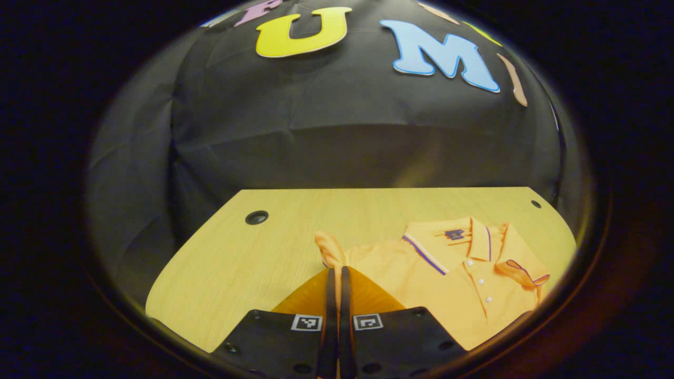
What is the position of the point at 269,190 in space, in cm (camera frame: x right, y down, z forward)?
(-20.5, -1.5, 47.9)

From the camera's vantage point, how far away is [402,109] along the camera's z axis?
1.183 ft

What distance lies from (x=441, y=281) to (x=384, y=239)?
132mm

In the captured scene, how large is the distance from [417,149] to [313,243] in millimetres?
372

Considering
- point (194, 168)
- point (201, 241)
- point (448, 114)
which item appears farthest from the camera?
point (194, 168)

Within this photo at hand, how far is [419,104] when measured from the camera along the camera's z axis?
0.341 meters

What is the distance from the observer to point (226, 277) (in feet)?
0.651

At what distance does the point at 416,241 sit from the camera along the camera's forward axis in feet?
0.828

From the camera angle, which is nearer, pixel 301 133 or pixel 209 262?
pixel 209 262

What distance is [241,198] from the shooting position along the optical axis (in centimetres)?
44.5

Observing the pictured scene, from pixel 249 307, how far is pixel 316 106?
0.501m

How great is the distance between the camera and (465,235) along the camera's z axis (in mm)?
238

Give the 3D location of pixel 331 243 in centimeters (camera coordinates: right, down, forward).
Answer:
(-0.5, 5.3, 15.7)

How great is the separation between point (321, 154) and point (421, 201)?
0.297 metres

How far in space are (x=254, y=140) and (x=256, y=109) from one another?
0.112 m

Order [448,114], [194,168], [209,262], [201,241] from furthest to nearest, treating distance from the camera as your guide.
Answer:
1. [194,168]
2. [448,114]
3. [201,241]
4. [209,262]

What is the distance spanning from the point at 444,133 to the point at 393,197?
25.6 cm

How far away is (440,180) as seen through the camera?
0.436 meters

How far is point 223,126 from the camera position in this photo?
42.9 centimetres

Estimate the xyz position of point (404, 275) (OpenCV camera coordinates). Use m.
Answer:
(0.097, 0.131, 0.205)

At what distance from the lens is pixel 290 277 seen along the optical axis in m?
0.212

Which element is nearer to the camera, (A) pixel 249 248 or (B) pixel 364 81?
(A) pixel 249 248

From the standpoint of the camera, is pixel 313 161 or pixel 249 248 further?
pixel 313 161
